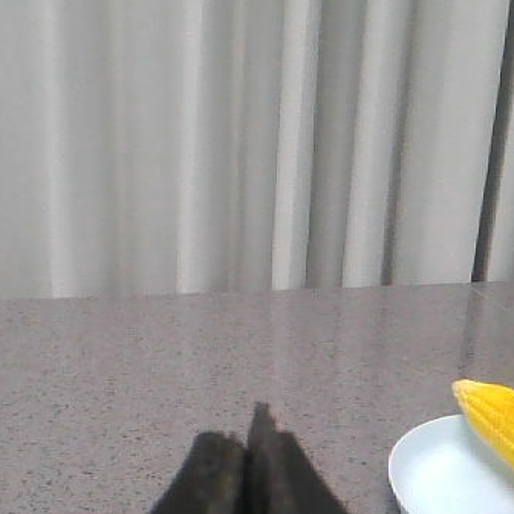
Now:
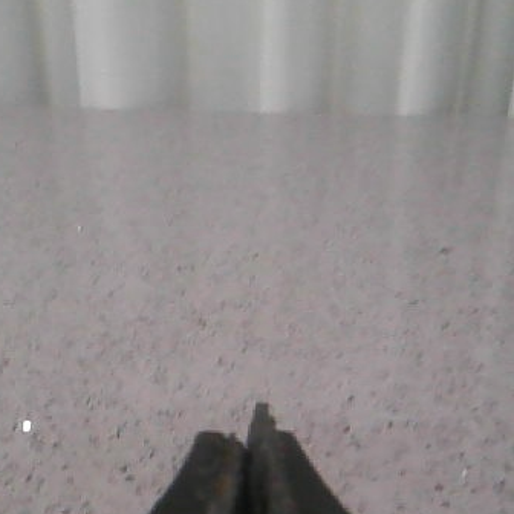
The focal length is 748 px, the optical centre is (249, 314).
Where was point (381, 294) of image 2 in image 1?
hidden
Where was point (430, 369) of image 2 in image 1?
out of view
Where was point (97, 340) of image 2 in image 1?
out of view
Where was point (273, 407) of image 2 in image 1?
out of view
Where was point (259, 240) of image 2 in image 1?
[52, 465]
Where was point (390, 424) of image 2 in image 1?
out of view
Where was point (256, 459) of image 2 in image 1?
on the gripper
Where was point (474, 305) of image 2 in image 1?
hidden
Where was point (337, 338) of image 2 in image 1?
out of view
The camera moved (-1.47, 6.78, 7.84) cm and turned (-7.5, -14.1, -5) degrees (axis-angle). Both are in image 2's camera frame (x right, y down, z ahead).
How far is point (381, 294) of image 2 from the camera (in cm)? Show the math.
Match in image 1: hidden, so can't triangulate
Depth ≈ 36.8 cm
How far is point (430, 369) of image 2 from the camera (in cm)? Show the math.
Match in image 1: out of view, so can't triangulate
Depth ≈ 30.6 cm
